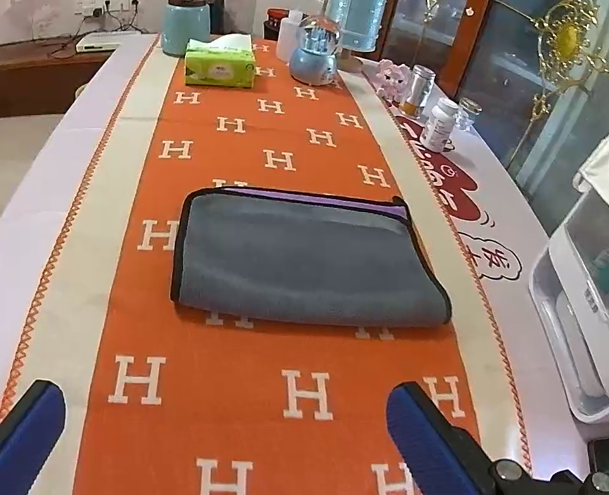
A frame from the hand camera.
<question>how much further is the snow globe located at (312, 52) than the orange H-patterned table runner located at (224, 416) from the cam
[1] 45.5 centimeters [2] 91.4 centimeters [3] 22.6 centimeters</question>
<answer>1</answer>
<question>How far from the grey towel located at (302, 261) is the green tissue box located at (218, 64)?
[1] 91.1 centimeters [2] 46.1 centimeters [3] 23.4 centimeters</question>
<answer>2</answer>
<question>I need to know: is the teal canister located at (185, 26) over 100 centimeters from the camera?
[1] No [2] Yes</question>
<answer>1</answer>
